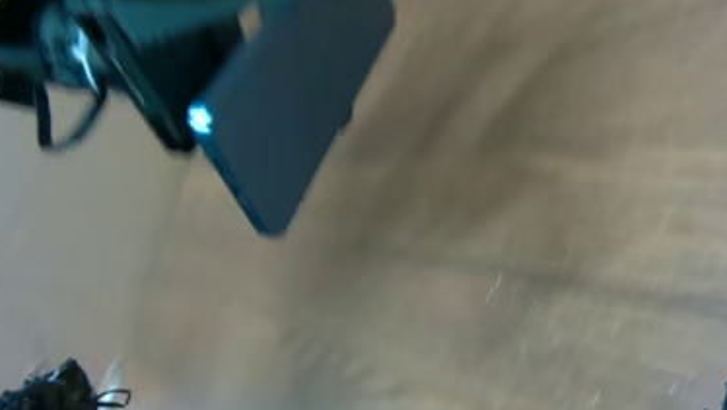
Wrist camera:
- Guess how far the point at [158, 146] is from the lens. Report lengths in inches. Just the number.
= 38.6
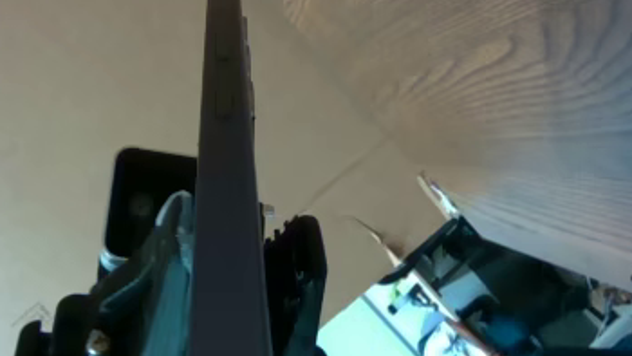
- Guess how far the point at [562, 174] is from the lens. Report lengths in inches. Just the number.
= 18.0
